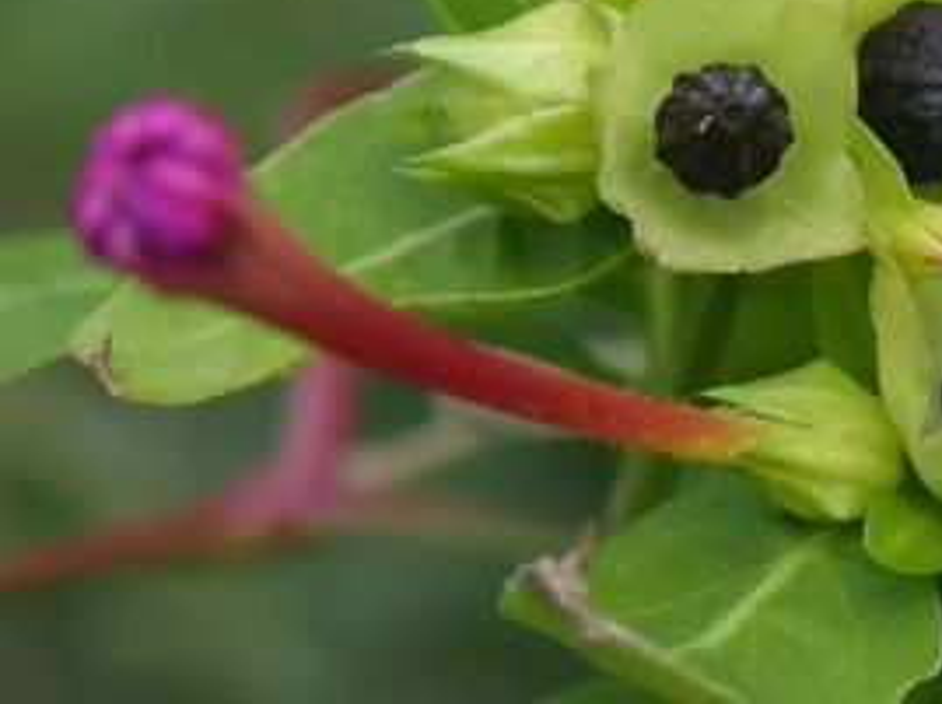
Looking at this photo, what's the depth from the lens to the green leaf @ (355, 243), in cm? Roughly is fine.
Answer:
25 centimetres
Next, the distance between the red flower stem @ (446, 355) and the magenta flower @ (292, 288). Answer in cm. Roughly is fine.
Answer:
1 centimetre
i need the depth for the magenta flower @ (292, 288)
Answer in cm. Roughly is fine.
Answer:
21 centimetres
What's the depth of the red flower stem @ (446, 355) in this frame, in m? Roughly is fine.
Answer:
0.22 metres
